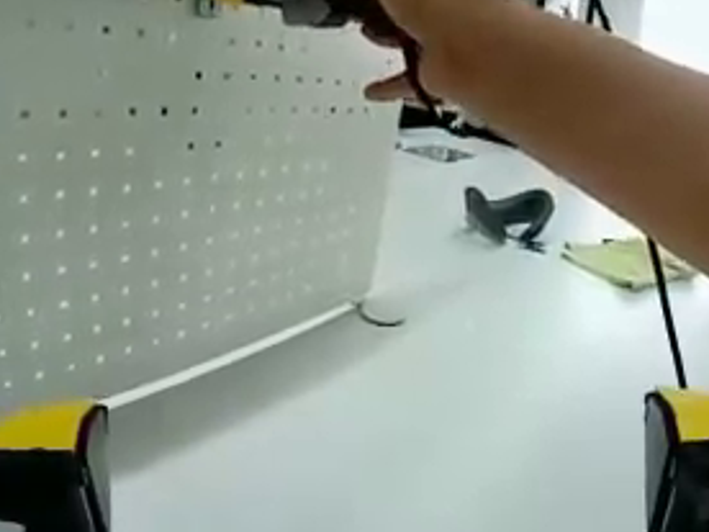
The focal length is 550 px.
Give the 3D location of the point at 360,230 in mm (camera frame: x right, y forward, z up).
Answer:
(7, 585, 39)

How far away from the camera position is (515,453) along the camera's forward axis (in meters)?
0.422

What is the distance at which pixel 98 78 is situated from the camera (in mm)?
290

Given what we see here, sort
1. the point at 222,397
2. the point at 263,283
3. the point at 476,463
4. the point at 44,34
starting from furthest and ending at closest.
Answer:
the point at 263,283, the point at 222,397, the point at 476,463, the point at 44,34

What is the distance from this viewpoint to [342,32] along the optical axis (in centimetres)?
44.4

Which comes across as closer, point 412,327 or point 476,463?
point 476,463

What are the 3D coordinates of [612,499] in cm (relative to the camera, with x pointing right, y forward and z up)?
(19.6, 36.7, -19.4)

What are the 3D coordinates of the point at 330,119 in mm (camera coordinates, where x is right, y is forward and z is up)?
(-22, 477, 131)

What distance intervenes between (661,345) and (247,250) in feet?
1.699

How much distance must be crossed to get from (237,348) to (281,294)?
0.220ft

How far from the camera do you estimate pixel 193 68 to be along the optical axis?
0.343m

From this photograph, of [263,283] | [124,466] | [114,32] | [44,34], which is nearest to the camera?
[44,34]

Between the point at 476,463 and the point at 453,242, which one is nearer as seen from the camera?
the point at 476,463

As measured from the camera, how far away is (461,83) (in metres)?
0.265

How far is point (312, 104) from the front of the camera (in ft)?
1.479

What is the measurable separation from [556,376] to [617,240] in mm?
580

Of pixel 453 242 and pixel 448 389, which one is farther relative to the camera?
pixel 453 242

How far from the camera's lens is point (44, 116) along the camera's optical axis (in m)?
0.272

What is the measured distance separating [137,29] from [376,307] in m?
0.425

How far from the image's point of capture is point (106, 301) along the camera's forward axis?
1.178 ft

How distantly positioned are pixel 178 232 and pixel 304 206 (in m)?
0.140

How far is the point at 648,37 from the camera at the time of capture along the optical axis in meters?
4.675

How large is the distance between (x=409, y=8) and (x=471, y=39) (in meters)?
0.041
